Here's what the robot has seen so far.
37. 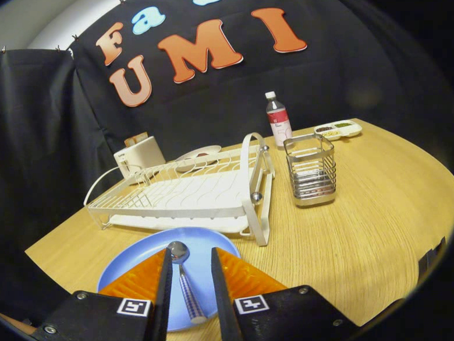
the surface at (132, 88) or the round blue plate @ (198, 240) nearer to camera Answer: The round blue plate @ (198, 240) is closer to the camera.
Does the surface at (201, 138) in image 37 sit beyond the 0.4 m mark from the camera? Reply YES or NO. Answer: YES
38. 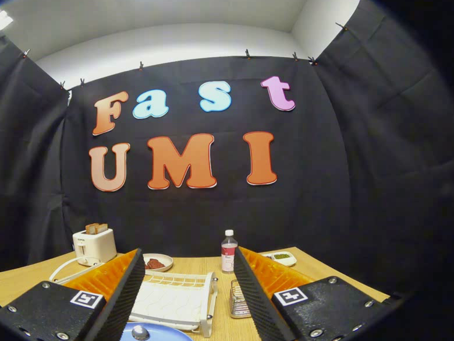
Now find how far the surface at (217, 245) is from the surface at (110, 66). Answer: It's about 1.54 m.
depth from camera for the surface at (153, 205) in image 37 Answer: The surface at (153, 205) in image 37 sits about 0.42 m away.
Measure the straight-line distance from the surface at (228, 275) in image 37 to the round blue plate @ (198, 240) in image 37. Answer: ~0.16 m
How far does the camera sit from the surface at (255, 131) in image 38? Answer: Maybe 0.97 m.
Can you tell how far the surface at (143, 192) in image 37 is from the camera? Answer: Around 0.53 m.
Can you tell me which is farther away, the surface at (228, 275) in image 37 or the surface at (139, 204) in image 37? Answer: The surface at (139, 204) in image 37 lies farther out.
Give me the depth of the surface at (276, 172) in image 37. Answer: Around 0.43 m.
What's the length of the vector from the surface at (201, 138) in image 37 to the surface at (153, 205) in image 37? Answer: Around 0.54 m.
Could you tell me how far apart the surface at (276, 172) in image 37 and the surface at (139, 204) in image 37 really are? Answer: approx 0.35 m
